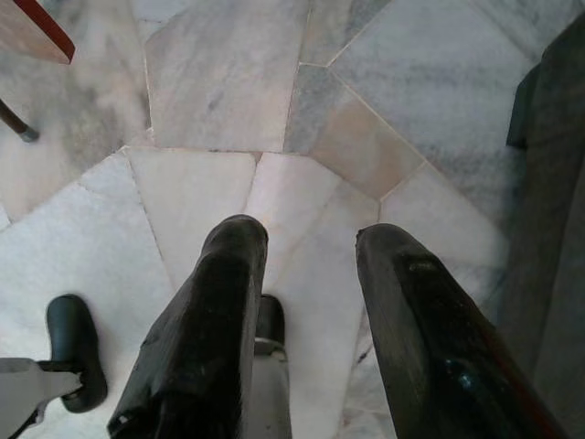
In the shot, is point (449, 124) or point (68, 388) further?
point (449, 124)

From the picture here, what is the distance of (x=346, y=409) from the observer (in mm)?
649

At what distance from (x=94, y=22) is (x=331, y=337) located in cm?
71.3

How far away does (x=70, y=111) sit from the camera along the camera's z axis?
65.9cm

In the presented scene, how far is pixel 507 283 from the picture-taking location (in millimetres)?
565

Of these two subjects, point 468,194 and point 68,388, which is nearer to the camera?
point 68,388

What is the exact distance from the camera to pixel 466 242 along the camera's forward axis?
2.199ft

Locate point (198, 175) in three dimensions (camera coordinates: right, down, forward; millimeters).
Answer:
(-163, -70, 656)

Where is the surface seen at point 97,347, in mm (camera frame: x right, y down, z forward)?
(-327, 226, 623)

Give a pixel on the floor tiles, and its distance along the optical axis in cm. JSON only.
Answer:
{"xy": [229, 82], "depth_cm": 67.0}

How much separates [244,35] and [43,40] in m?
0.384

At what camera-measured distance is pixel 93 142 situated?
0.655 m

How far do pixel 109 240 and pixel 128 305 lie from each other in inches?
4.58

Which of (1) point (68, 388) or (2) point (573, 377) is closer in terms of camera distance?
(2) point (573, 377)

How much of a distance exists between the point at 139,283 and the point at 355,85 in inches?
20.55

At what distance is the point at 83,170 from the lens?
0.651 meters

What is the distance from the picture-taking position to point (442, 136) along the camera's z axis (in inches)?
26.53

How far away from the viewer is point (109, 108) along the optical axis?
2.168ft
